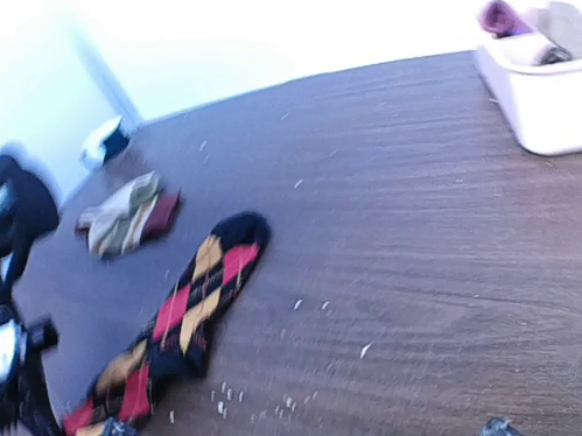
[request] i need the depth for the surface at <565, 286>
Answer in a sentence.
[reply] I'd estimate 192 mm.
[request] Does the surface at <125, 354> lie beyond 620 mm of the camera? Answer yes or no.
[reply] No
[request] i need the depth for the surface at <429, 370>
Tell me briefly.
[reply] Close to 197 mm.
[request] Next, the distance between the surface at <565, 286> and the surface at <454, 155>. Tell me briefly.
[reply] About 162 mm.
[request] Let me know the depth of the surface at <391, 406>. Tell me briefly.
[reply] 191 mm.
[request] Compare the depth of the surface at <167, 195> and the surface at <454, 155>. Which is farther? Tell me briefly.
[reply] the surface at <167, 195>
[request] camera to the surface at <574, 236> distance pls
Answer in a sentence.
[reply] I'd say 212 mm.
